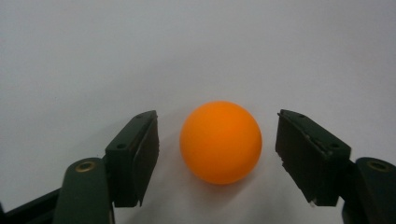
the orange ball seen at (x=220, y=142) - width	3.8 cm
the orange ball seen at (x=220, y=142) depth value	8.6 cm
